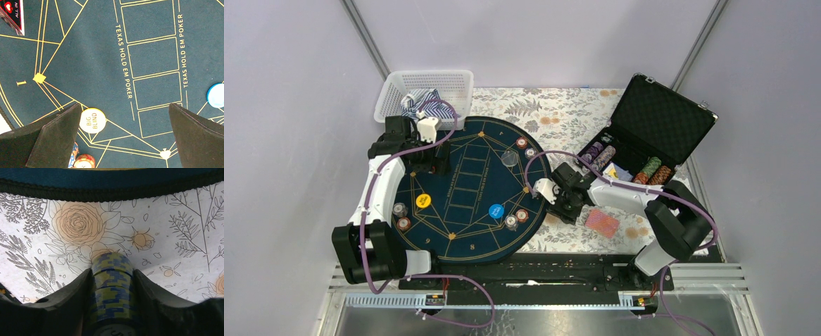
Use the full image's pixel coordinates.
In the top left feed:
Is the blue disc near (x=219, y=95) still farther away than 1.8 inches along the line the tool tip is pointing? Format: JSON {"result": true}
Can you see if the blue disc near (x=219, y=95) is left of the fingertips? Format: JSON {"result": false}
